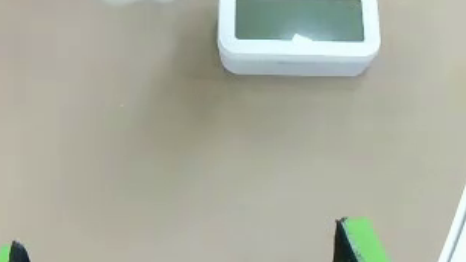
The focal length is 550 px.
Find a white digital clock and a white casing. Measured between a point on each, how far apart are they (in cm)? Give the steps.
White digital clock: pixel (280, 28), depth ≈ 44.6 cm
White casing: pixel (300, 58), depth ≈ 44.0 cm
Difference in the image plane ≈ 3.0 cm
Depth difference = 44.6 − 44.0 = 0.6 cm
Straight-line distance = √(difference in the image plane² + depth difference²) = √(3.0² + 0.6²) = 3.1 cm
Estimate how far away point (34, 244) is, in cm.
45.8
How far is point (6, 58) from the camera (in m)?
0.52
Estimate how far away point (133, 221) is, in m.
0.46
